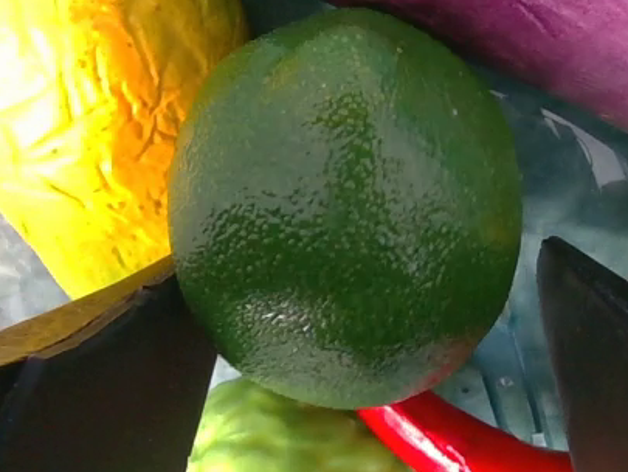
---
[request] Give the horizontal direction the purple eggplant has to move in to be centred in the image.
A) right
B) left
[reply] B) left
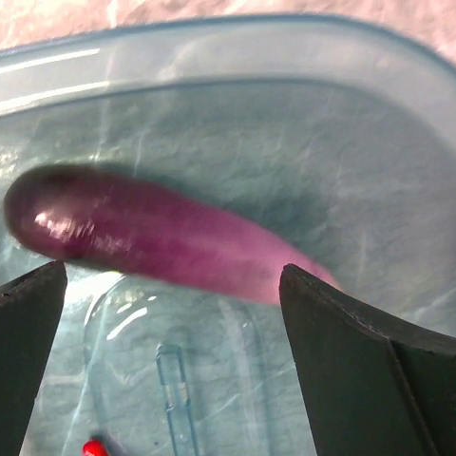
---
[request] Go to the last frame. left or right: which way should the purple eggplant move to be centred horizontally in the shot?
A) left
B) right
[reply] B) right
